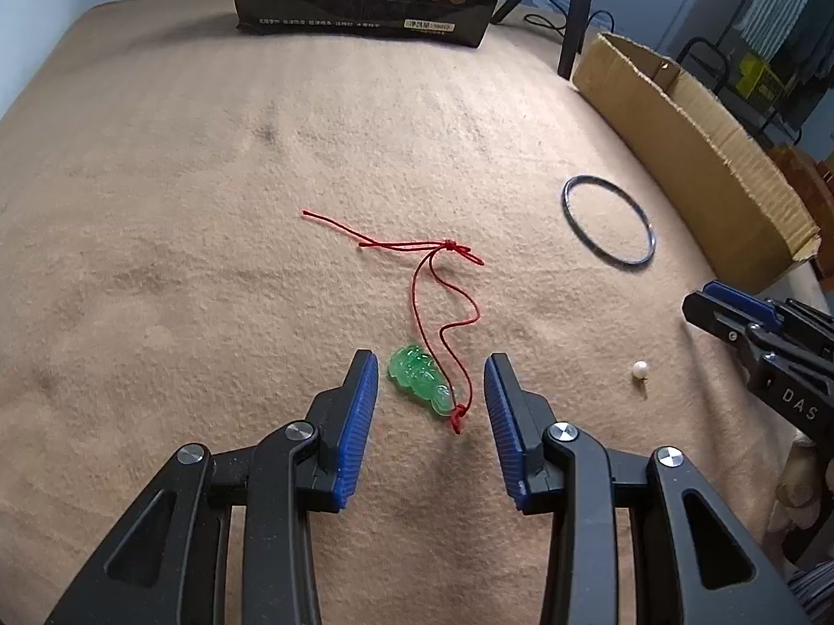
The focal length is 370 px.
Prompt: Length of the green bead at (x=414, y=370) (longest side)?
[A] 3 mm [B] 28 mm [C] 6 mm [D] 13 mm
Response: B

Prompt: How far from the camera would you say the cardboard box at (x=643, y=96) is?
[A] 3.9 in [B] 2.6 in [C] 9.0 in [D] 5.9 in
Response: C

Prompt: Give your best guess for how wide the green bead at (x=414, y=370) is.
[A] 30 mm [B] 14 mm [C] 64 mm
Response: B

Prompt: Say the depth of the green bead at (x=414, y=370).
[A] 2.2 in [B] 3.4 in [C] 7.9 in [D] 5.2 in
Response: D

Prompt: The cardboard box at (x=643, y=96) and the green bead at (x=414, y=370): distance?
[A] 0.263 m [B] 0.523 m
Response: A

